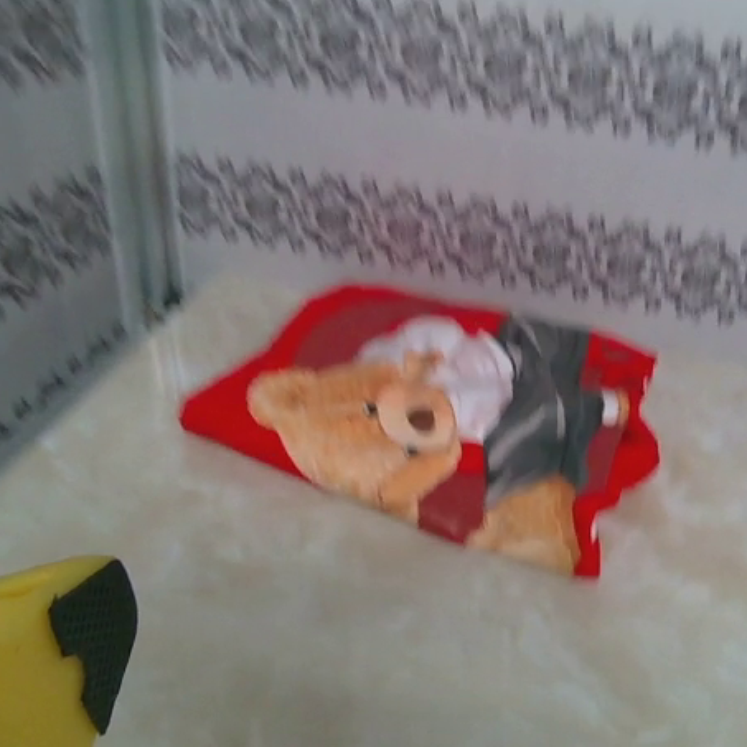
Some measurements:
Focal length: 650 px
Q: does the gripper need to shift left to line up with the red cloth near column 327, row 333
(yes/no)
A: yes
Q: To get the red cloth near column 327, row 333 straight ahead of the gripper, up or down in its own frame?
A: It's down.
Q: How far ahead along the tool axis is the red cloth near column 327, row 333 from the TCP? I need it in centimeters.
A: It's 33.0 centimeters.
